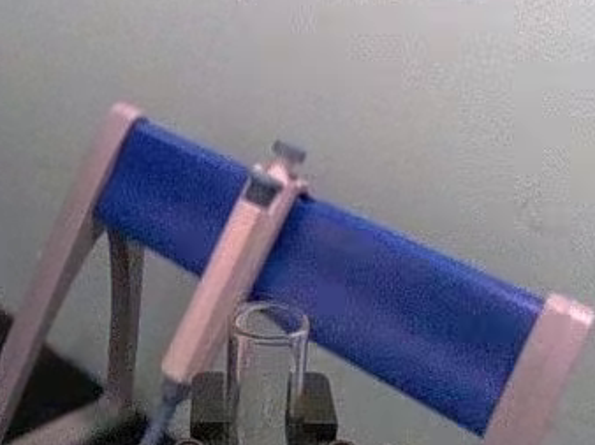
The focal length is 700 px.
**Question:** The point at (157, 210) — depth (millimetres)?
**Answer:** 411 mm

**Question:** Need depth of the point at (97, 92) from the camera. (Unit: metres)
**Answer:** 0.575 m

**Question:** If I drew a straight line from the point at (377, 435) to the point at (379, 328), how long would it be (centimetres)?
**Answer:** 17.8 cm

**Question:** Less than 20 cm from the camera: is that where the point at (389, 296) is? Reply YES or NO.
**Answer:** NO

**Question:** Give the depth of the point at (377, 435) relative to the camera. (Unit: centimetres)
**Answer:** 50.2 cm

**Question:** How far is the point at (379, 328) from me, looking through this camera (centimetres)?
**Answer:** 35.3 cm

